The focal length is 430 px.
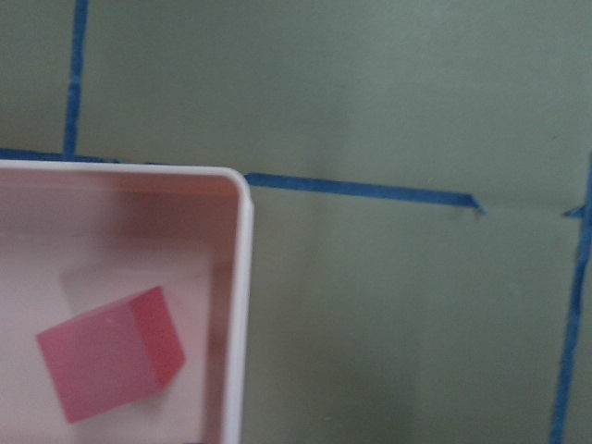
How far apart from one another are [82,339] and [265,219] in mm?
146

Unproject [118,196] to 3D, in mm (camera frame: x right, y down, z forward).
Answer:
(-136, -18, 327)

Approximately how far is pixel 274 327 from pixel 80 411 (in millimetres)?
139

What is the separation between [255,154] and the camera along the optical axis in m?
0.33

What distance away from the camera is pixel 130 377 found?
0.884ft

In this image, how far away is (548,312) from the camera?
1.065 ft

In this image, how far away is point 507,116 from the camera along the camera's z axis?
32.2 cm

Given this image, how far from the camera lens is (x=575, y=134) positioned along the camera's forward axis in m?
0.32

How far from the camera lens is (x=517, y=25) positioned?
0.32 meters

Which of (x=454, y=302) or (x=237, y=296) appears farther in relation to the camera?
(x=454, y=302)

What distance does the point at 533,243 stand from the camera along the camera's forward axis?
0.32 metres

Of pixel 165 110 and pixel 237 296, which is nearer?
pixel 237 296

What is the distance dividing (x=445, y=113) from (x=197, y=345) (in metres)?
0.26

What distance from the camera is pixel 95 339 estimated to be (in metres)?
0.27

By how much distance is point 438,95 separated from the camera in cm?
32.2

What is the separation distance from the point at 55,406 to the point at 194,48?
0.30 m

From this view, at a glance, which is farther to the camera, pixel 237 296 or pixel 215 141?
pixel 215 141

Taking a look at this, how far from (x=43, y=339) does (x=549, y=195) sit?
14.47 inches

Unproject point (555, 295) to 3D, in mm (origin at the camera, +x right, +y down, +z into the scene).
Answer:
(196, 57, 324)

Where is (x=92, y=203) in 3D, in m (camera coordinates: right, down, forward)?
(-0.157, -0.013, 0.327)

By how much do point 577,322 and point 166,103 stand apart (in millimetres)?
355
